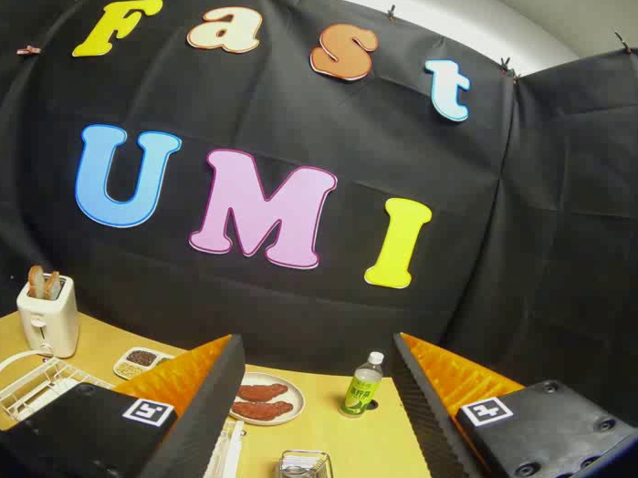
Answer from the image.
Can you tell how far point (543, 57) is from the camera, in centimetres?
91.3 cm.
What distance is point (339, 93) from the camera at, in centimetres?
76.5 cm.
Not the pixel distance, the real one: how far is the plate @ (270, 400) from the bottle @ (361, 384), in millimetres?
209 mm.
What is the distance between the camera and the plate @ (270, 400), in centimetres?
56.8 cm.
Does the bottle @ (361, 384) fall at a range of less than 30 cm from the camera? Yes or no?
No.
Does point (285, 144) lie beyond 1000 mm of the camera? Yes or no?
No.
